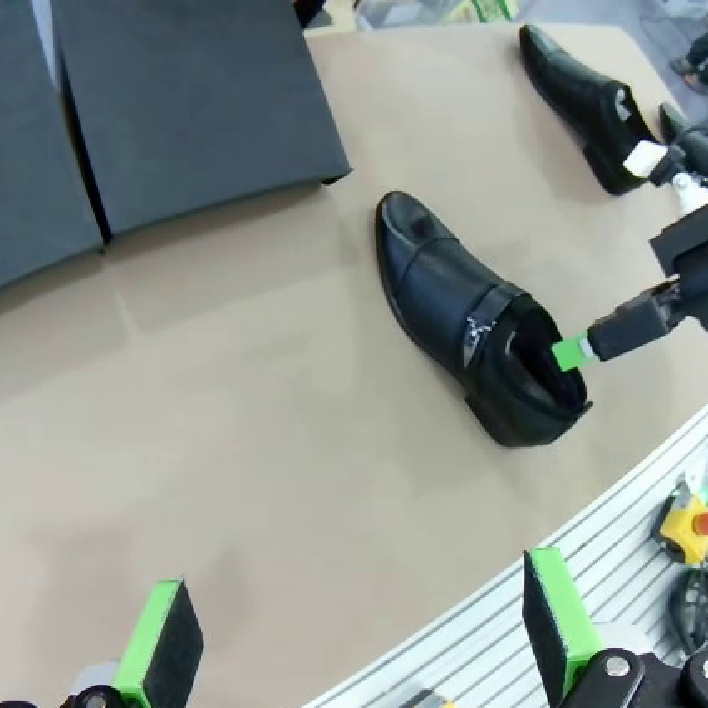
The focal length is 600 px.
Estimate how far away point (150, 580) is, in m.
0.44
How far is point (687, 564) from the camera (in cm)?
76.8
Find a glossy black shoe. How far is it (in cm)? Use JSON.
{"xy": [474, 323], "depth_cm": 50.0}
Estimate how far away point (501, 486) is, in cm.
56.1
